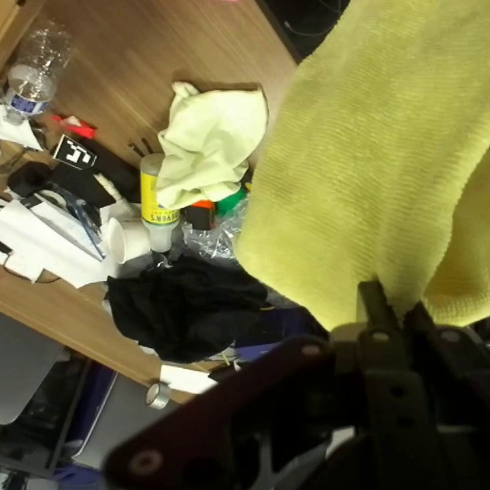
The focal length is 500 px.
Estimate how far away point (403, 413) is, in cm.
9.0
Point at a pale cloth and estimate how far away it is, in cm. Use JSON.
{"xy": [213, 143], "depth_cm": 81.4}
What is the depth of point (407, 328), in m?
0.146
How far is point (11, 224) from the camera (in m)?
1.072
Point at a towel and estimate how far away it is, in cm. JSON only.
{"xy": [363, 171], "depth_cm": 16.7}
